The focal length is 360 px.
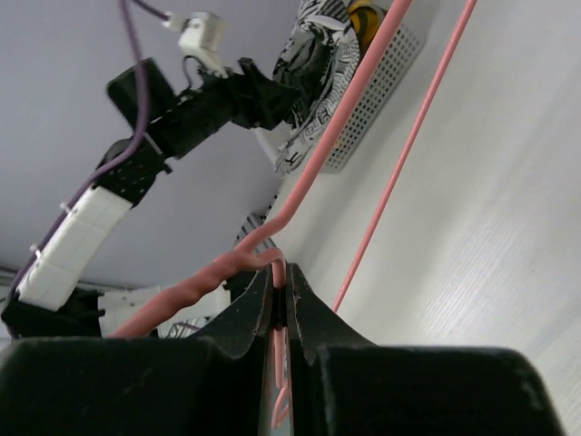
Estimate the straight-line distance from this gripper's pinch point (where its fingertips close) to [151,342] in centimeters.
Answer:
11.5

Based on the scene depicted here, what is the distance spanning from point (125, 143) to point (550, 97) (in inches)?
19.66

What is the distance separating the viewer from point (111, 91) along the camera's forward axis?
1.297 ft

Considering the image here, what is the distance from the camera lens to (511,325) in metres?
0.38

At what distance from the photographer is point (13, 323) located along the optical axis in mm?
427

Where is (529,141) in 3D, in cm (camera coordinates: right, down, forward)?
(27.8, -9.3, 40.9)

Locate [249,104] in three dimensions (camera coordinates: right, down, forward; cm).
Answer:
(-5.5, -15.4, 47.1)

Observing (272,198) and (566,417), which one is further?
(272,198)

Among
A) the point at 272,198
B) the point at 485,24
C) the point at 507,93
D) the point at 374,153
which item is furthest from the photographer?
the point at 272,198

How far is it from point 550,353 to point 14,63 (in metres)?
0.85

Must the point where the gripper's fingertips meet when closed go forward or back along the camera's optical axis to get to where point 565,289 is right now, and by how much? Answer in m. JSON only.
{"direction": "forward", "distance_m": 0.198}

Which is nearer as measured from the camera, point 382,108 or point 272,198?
point 382,108

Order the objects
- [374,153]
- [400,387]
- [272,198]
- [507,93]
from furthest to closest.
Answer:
[272,198]
[374,153]
[507,93]
[400,387]

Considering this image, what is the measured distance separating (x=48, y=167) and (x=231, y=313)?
2.492 feet

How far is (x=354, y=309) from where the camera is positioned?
55.8cm

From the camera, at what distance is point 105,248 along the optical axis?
81.6cm

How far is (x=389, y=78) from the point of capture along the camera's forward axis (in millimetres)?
578

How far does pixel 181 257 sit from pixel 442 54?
0.72 metres

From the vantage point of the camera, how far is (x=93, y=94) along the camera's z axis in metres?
0.66

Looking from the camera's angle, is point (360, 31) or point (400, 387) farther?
point (360, 31)

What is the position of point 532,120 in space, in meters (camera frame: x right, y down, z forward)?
(0.284, -0.118, 0.412)

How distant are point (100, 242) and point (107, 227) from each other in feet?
0.08

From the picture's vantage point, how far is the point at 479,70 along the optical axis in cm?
48.4

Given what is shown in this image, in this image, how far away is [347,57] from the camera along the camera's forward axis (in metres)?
0.47

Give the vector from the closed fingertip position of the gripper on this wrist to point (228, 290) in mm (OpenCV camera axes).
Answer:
(-97, 92, 430)

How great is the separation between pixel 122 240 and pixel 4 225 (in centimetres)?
22.1

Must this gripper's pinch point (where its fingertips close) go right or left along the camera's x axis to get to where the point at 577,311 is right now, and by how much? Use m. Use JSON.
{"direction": "right", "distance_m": 0.278}
